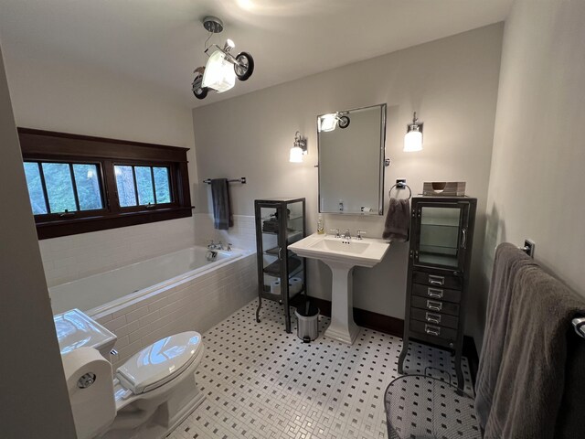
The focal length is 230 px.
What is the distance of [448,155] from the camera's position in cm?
181

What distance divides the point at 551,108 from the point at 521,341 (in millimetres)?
822

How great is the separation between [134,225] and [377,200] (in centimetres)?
264

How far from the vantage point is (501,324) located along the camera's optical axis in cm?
78

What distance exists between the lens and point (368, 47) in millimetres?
1829

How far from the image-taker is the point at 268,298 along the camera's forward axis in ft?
8.04

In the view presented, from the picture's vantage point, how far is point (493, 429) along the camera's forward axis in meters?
0.67

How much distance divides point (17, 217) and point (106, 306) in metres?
1.71

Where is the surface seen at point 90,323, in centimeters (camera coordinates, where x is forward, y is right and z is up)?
(138, -119, -61)

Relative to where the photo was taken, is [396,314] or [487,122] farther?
[396,314]

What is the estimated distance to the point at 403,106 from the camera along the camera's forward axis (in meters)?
1.91

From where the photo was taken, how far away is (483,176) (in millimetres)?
1725

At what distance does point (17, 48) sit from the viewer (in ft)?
5.79

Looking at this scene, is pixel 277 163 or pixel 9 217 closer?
pixel 9 217

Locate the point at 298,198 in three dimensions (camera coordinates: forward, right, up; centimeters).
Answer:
(242, 6, 21)

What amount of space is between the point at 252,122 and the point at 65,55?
1618 millimetres

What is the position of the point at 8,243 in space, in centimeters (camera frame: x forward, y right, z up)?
(43, -52, -4)

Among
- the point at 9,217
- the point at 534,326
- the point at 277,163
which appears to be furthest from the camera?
the point at 277,163

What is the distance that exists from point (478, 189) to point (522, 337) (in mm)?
1498

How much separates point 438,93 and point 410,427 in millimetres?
2240

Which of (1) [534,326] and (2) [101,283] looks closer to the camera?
(1) [534,326]

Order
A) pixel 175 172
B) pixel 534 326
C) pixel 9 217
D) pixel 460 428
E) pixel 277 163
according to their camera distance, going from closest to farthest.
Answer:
1. pixel 9 217
2. pixel 534 326
3. pixel 460 428
4. pixel 277 163
5. pixel 175 172

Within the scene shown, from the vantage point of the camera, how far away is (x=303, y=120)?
7.77 feet
